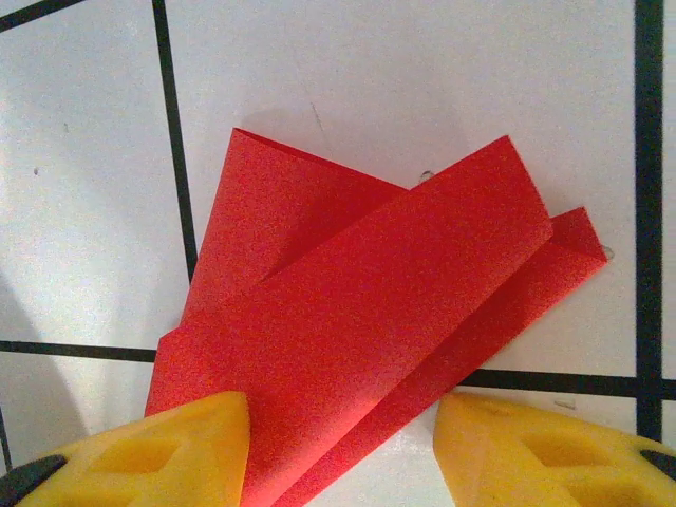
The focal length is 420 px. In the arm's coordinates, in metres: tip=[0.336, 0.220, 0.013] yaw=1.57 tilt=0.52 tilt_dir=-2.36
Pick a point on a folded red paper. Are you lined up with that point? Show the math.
Folded red paper: pixel (359, 317)
Going straight down, the gripper lands at: (346, 411)
Gap right in the picture ≈ 0.007 m
Gap up in the picture ≈ 0.025 m
Picture right, in the arm's axes = (cos(yaw), sin(yaw)) = (cos(1.57), sin(1.57)) = (0.001, 1.000)
Picture up, in the arm's axes = (-sin(yaw), cos(yaw)) = (-1.000, 0.001)
Move = gap right × picture right + gap up × picture up = 0.007 × (0.001, 1.000) + 0.025 × (-1.000, 0.001) = (-0.025, 0.007) m
Target = tip + move = (0.336, 0.220) + (-0.025, 0.007) = (0.311, 0.227) m
Length of the move = √((-0.025)² + 0.007²) = 0.026 m
Lined up (within 0.02 m)? 0.026 ≥ 0.02, so no
